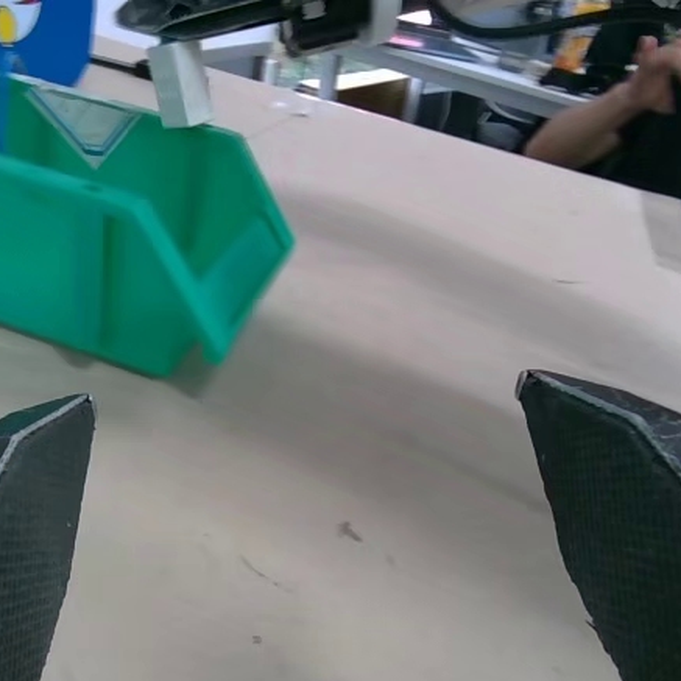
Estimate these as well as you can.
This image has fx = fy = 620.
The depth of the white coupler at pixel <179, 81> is 0.26 m.
